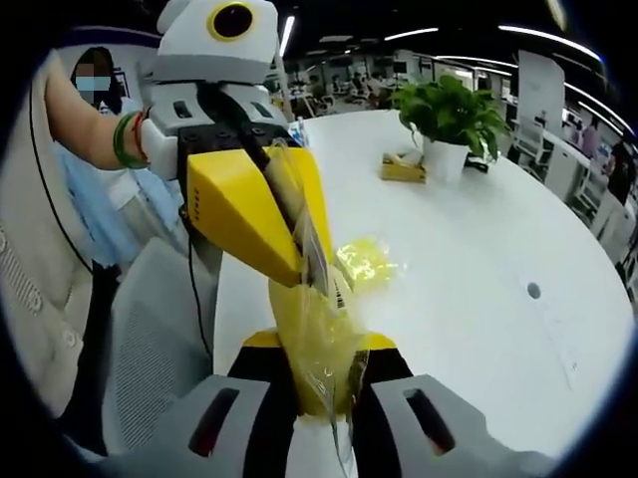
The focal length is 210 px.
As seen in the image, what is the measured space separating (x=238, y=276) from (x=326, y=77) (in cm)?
575.9

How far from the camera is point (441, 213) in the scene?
1.479 feet

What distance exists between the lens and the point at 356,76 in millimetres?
4196

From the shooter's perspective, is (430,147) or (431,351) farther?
(430,147)

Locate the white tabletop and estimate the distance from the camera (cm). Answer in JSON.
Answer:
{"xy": [469, 249], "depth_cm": 35.9}

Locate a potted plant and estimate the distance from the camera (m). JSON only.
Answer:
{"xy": [451, 119], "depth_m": 0.383}

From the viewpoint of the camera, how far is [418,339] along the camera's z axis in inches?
10.17

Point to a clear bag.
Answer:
(319,344)

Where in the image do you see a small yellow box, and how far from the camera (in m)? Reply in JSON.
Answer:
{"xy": [403, 166], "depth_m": 0.541}

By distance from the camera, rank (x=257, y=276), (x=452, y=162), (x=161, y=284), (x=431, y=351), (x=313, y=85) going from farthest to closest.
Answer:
(x=313, y=85) → (x=452, y=162) → (x=257, y=276) → (x=161, y=284) → (x=431, y=351)

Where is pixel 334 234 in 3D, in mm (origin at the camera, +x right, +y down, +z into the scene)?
(29, -2, 453)

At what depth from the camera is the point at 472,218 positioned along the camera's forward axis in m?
0.422

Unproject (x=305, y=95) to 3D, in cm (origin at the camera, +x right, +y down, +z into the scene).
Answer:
(-38.7, -358.3, 450.1)

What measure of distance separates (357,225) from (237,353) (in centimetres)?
35.1

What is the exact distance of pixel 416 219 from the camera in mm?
450

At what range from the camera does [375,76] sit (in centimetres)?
404.9

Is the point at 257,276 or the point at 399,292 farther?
the point at 257,276

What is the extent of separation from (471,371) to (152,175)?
1.052m

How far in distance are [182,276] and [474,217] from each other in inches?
25.66

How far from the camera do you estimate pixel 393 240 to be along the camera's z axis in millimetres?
414

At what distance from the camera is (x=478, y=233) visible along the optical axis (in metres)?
0.383
